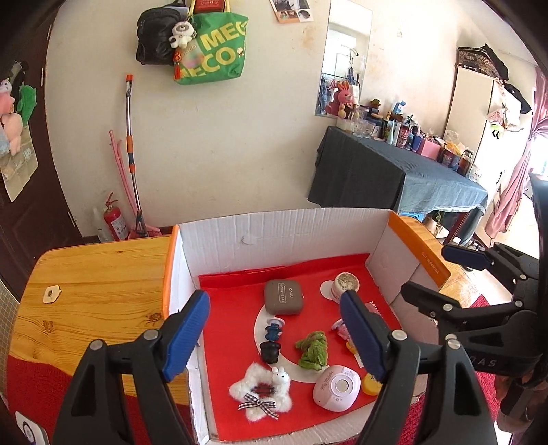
The green scrunchie seen at (311, 348) is at a depth of 7.5 inches.
Between the dark-clothed side table seen at (393, 170) and the fluffy white star clip seen at (260, 390), the one closer to the camera is the fluffy white star clip.
The camera is separated from the grey eyeshadow case seen at (284, 296) by 9.9 inches.
The depth of the pink round case seen at (337, 386) is 6.3 inches.
Looking through the camera, the wooden table seen at (102, 284) is about 9.8 inches away.
The z-distance from the camera to the spot at (315, 359) is 7.2 inches.
Looking at the white cardboard box seen at (274, 233) and the spot at (228, 114), the camera sits closer to the white cardboard box seen at (274, 233).
Measured from the camera, the speckled round jar seen at (346, 284) is 10.0 inches away.
